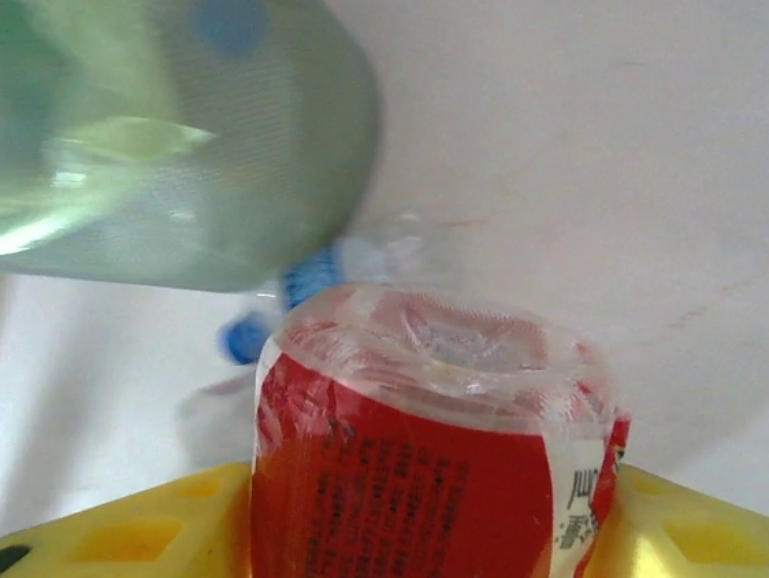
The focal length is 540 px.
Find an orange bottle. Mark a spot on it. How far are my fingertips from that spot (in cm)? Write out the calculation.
Where the fingertips would meet: at (418, 490), depth ≈ 9.4 cm
Orange bottle: at (427, 478), depth ≈ 6.6 cm
Ahead = object depth - fingertip depth = 6.6 - 9.4 = -2.8 cm
Right of the fingertips ≈ 0.1 cm
Down from the fingertips ≈ -1.2 cm
Distance = sqrt(ahead^2 + right^2 + down^2) = sqrt((-2.8)^2 + 0.1^2 + (-1.2)^2) = 3.0 cm
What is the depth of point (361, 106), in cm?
32.7
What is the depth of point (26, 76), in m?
0.15
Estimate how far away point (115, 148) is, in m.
0.18
